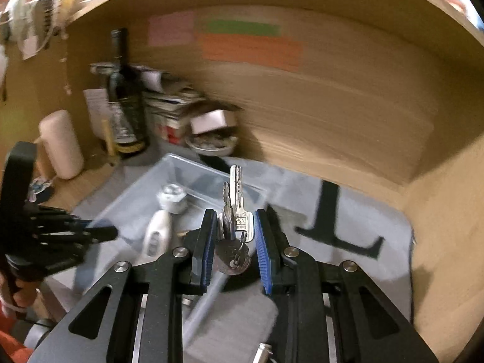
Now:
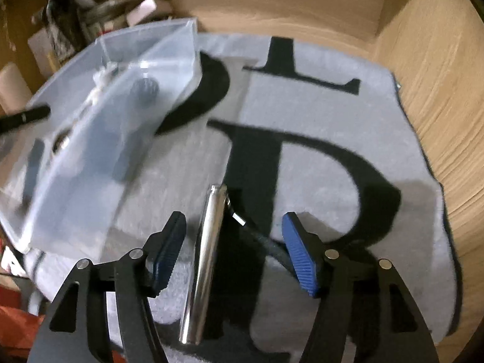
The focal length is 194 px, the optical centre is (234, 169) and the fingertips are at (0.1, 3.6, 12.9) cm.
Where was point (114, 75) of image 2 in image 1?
[181, 205]
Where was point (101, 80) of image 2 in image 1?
[168, 205]
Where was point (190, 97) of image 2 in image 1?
[253, 262]
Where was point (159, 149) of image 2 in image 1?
[224, 304]
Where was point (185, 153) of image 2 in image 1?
[243, 312]
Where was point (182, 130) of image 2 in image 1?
[243, 291]
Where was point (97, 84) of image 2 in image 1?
[162, 204]
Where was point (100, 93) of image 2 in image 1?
[166, 221]
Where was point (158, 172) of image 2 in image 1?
[223, 323]
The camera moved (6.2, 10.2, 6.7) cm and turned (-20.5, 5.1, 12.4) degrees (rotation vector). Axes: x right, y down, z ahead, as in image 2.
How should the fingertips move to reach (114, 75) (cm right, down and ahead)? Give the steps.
Match in image 1: (181, 205)
Lens distortion: too large to triangulate
Depth ≈ 20.9 cm
Right of the camera ≈ -16.7 cm
Down from the camera ≈ -13.0 cm
Offset = (right, down, depth) − fingertips = (-16.7, -13.0, 20.9) − (0.1, 3.6, 12.9) = (-16.8, -16.6, 8.0) cm
Is that point where the fingertips would close? no
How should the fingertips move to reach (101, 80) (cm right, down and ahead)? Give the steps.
Match in image 1: (168, 205)
Lens distortion: too large to triangulate
Depth ≈ 20.2 cm
Right of the camera ≈ -18.5 cm
Down from the camera ≈ -12.4 cm
Offset = (right, down, depth) − fingertips = (-18.5, -12.4, 20.2) − (0.1, 3.6, 12.9) = (-18.6, -16.0, 7.3) cm
Is that point where the fingertips would close? no
